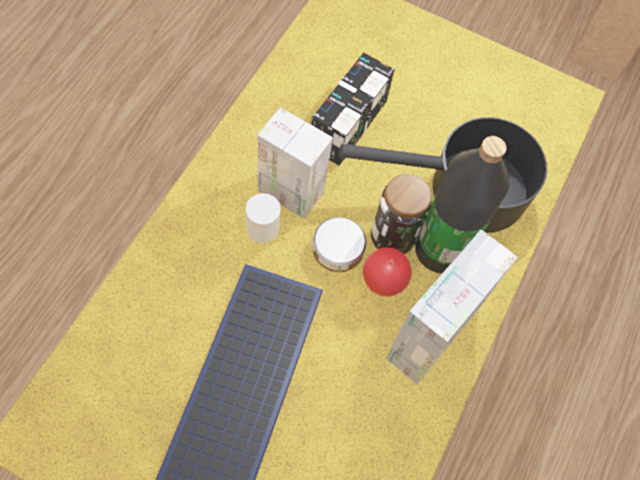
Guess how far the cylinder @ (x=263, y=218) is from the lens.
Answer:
1165 mm.
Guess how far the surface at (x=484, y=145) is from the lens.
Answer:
961 mm.
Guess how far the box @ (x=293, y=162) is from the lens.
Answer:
1116 mm.
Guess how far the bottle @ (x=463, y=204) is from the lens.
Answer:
1022 mm.
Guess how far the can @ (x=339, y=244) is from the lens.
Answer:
1193 mm.
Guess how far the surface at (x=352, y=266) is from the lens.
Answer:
1199 mm.
